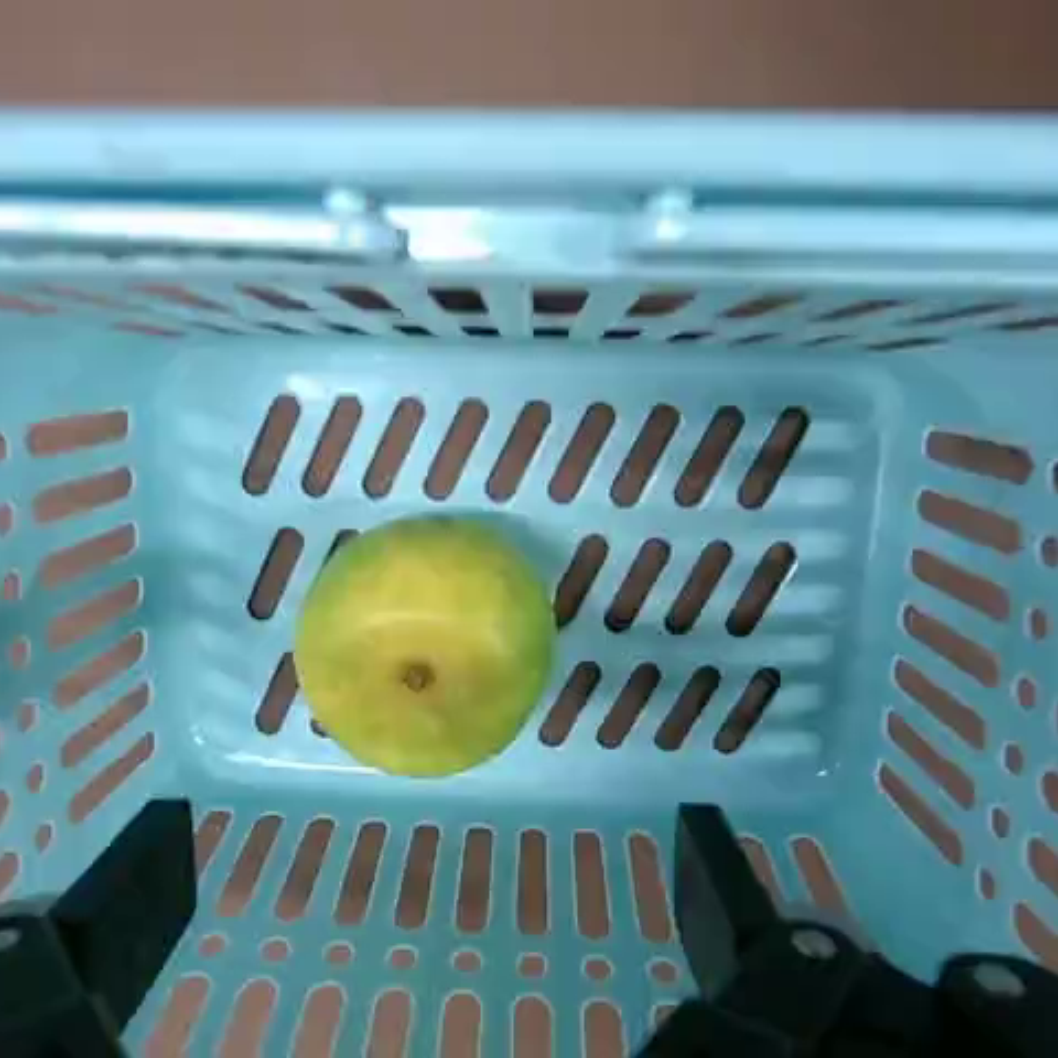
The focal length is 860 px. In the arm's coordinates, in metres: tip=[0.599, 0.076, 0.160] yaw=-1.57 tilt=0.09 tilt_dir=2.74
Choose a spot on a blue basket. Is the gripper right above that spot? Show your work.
Blue basket: at (812, 397)
Spot straight below the gripper: (472, 647)
Gap right in the image ≈ 0.111 m
Gap up in the image ≈ 0.069 m
Image right, in the arm's axes = (cos(yaw), sin(yaw)) = (cos(-1.57), sin(-1.57)) = (0.001, -1.000)
Image up, in the arm's axes = (-sin(yaw), cos(yaw)) = (1.000, 0.001)
Move = gap right · image right + gap up · image up = 0.111 · (0.001, -1.000) + 0.069 · (1.000, 0.001) = (0.069, -0.111) m
Goal = tip + move = (0.599, 0.076) + (0.069, -0.111) = (0.668, -0.035) m
Distance to move = √(0.069² + (-0.111)²) = 0.131 m
Lined up (within 0.02 m)? 0.131 ≥ 0.02, so no
